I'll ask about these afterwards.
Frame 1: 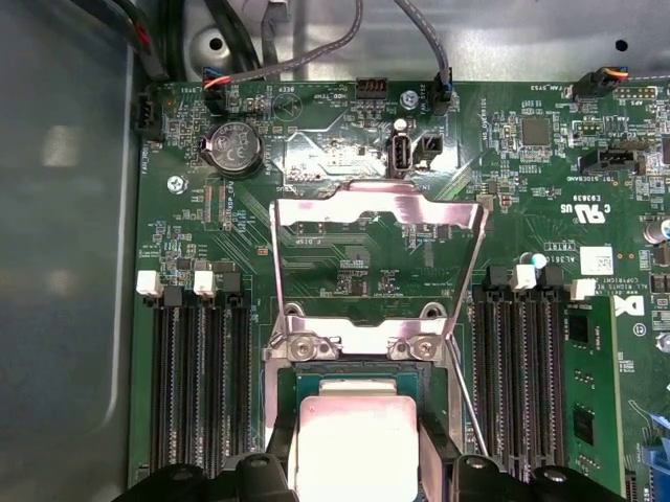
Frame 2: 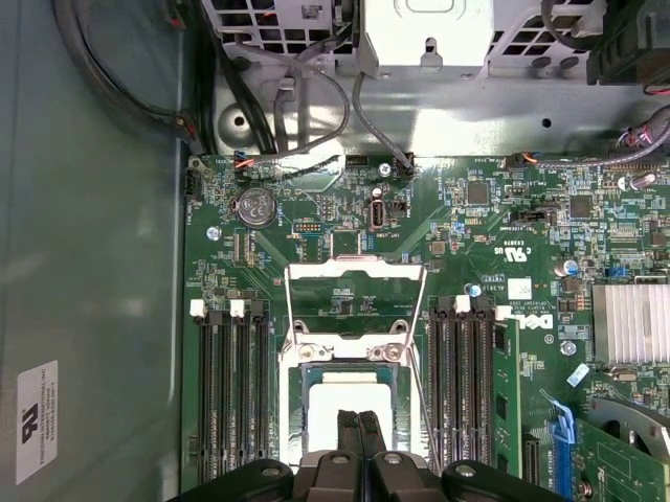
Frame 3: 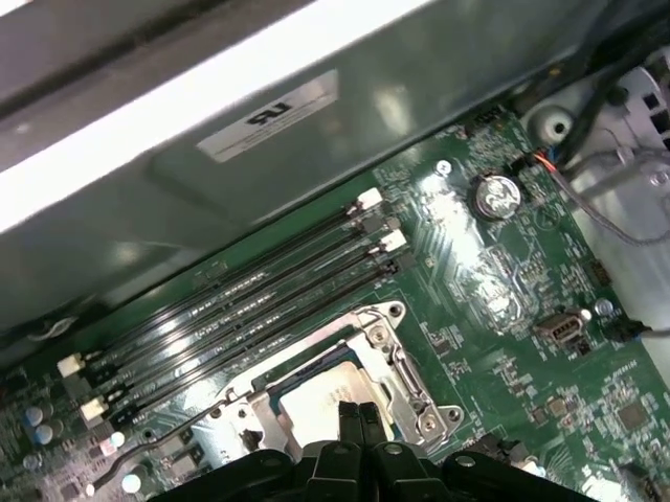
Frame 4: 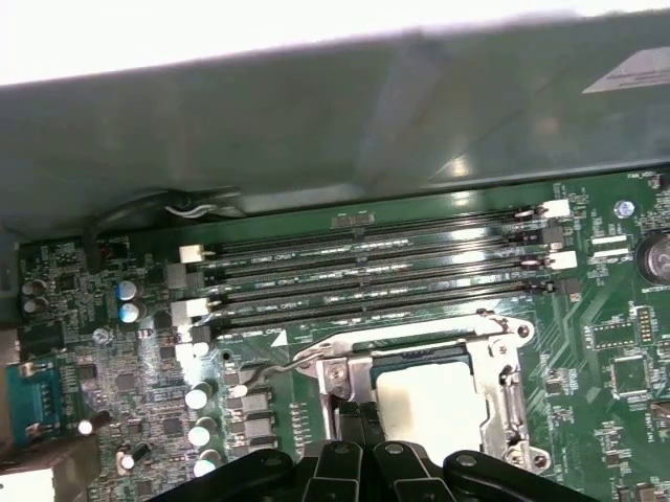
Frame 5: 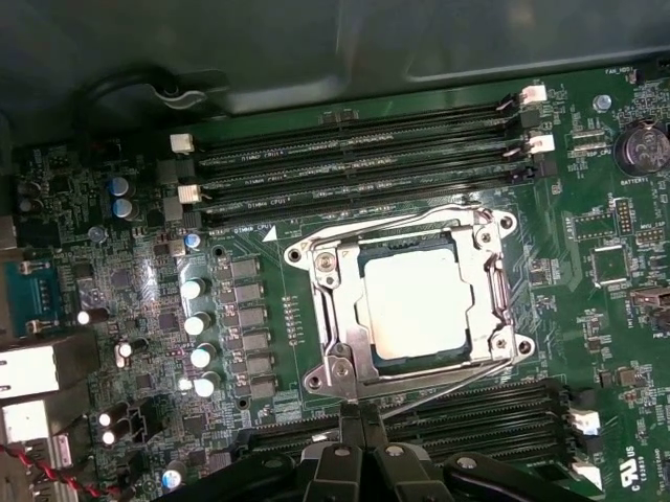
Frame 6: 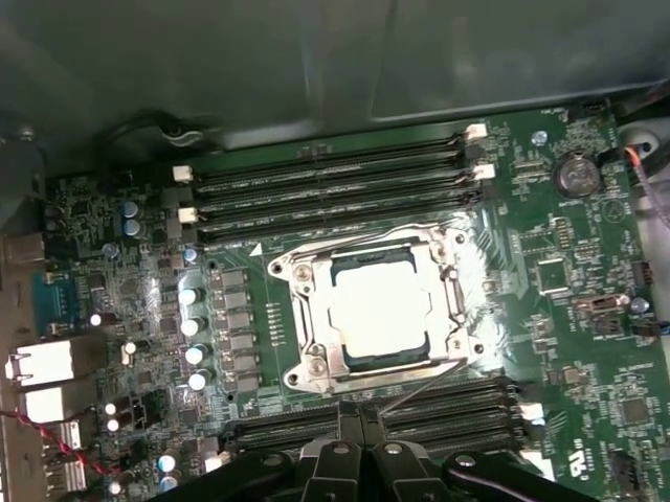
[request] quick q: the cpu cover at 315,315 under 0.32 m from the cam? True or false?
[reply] true
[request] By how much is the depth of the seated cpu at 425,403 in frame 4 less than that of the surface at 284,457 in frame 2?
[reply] 0.052 m
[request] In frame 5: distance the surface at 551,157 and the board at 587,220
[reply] 0.040 m
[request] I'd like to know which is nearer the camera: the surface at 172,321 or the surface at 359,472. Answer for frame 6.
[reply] the surface at 359,472
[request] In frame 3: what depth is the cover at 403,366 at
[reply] 0.185 m
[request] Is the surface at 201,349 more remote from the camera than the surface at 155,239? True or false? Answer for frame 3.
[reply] true
